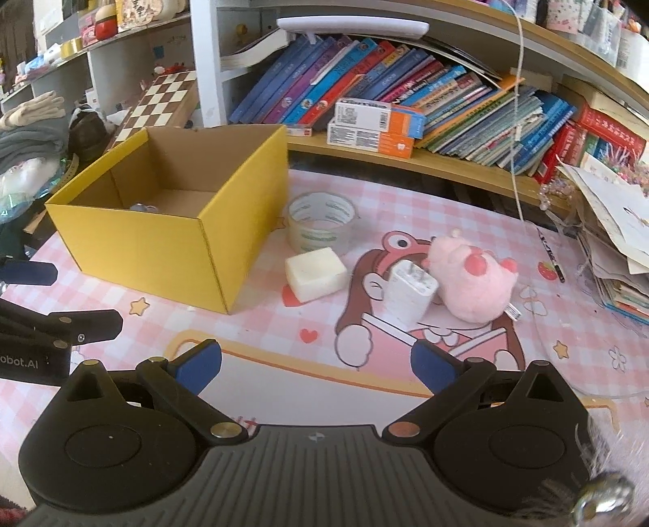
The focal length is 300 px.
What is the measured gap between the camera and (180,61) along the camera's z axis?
66.1cm

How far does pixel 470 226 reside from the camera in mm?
415

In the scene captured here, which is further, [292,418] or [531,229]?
[531,229]

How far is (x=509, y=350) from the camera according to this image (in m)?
0.266

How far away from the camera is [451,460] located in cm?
4.3

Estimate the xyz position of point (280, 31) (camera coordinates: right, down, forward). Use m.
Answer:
(-0.056, -0.387, 0.377)

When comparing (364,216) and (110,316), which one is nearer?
(110,316)

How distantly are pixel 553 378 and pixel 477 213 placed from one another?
443mm

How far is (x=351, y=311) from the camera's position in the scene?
303 millimetres

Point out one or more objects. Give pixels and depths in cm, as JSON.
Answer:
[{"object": "tabletop", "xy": [283, 389], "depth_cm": 24.3}]

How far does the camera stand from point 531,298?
0.315 metres

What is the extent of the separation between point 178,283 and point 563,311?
0.466m

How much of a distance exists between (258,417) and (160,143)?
413 mm

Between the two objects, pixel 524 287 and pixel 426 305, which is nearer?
pixel 426 305

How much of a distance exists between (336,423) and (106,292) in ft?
0.986

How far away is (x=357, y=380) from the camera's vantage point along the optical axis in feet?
0.822

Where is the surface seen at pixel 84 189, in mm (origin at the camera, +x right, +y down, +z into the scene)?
(-298, -105, 298)

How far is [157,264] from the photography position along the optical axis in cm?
26.2
